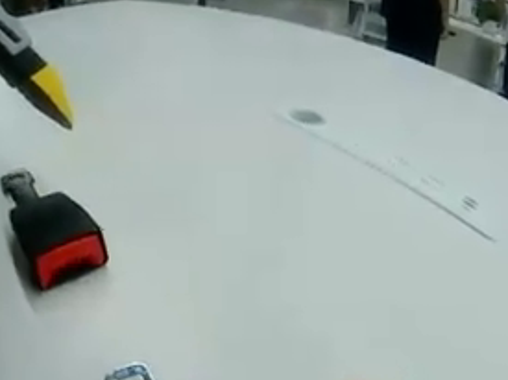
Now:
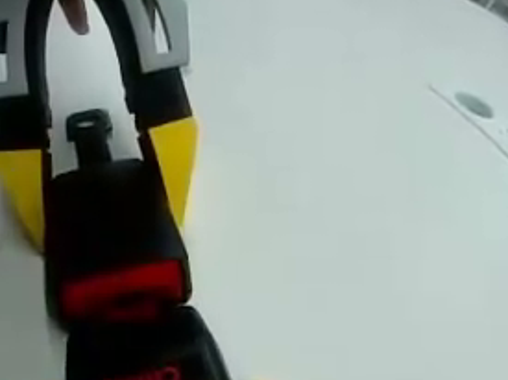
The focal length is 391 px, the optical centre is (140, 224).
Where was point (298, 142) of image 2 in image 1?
[161, 166]
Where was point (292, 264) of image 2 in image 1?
[162, 231]
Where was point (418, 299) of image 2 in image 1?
[250, 234]
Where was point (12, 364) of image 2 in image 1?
[2, 313]
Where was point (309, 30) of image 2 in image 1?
[171, 88]
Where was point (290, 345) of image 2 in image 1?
[167, 270]
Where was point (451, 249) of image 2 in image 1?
[275, 205]
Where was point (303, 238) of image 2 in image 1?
[167, 217]
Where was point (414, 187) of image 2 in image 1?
[246, 176]
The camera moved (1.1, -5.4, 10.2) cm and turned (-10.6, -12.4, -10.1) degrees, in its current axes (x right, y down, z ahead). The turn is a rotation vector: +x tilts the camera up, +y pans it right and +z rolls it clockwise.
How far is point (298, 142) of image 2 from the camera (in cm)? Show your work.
Same point in image 1: (161, 166)
Lens distortion: too large to triangulate
Estimated depth ≈ 21.3 cm
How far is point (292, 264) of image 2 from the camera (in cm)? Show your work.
Same point in image 1: (162, 231)
Lens distortion: too large to triangulate
Estimated depth ≈ 15.7 cm
